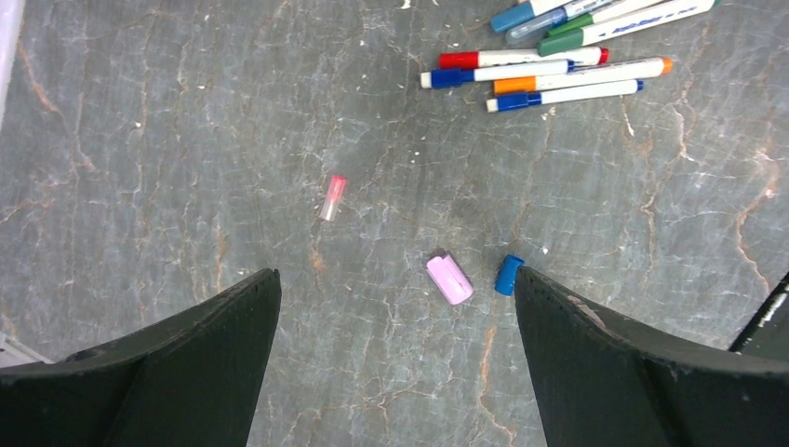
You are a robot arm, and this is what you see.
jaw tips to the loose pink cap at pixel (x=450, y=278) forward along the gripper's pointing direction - 10 cm
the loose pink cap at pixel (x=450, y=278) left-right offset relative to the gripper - right by 4 cm
